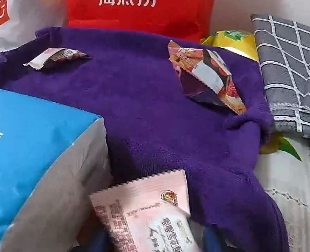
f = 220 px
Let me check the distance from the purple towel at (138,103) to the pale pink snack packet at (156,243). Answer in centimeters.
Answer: 14.3 cm
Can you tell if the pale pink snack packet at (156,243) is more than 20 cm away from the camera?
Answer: no
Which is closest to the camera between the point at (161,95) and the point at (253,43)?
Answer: the point at (161,95)
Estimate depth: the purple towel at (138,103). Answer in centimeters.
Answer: 20.9 cm
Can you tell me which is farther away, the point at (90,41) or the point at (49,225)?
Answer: the point at (90,41)
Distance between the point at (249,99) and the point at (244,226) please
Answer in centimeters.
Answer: 11.7 cm
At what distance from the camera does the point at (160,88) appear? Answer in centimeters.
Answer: 23.2 cm
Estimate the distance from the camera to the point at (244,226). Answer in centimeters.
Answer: 10.4 cm
